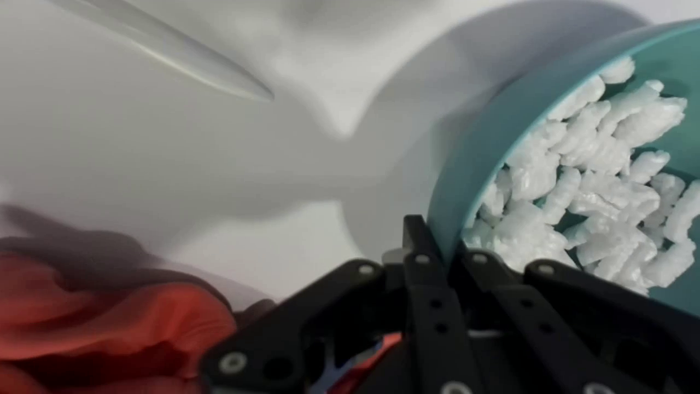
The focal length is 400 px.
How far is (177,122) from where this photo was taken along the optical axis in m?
0.187

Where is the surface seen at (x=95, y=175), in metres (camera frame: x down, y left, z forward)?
(-0.012, 0.128, 0.199)

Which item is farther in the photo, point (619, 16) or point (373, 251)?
point (373, 251)

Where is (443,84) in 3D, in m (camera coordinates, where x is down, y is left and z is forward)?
(-0.053, -0.042, 0.188)

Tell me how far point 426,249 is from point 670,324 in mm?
66

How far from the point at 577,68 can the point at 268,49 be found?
11.8 cm

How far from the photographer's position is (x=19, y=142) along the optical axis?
0.616ft

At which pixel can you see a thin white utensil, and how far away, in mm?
(202, 63), 173 mm

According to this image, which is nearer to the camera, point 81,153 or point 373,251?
point 81,153

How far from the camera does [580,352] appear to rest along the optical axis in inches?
3.10

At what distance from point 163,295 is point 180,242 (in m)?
0.031

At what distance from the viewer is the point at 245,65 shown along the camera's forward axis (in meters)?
0.175

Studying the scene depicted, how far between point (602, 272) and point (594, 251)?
0.036ft

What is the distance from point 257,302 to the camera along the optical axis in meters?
0.256

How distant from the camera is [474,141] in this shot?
0.468 feet

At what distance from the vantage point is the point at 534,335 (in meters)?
0.086

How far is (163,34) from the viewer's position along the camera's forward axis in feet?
0.547

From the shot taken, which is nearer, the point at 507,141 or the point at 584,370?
the point at 584,370
